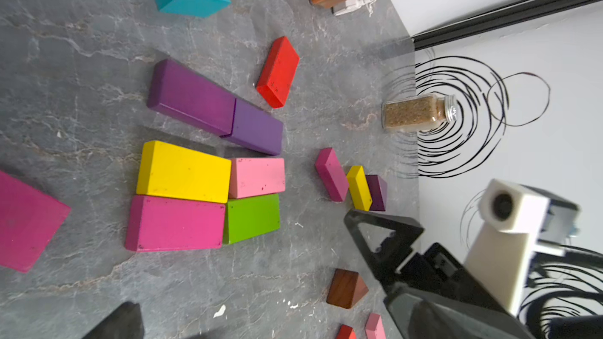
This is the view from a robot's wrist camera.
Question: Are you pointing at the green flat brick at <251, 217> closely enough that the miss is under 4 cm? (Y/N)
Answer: N

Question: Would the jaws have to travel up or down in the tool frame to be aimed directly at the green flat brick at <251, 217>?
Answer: down

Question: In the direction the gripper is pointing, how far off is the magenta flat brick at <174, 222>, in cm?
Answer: 7.3 cm

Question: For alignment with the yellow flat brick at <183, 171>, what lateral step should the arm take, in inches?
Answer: left by 2.2 in

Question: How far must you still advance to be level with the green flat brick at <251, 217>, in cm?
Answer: 11.6 cm

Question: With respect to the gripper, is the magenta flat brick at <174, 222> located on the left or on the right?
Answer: left

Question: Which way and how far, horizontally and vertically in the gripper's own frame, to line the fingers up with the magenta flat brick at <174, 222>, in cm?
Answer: left by 6.0 cm, down by 2.5 cm

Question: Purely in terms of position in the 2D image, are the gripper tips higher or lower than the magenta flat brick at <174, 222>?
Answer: lower

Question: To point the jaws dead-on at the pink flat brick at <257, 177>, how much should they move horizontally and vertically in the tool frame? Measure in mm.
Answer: left by 13 mm, down by 34 mm

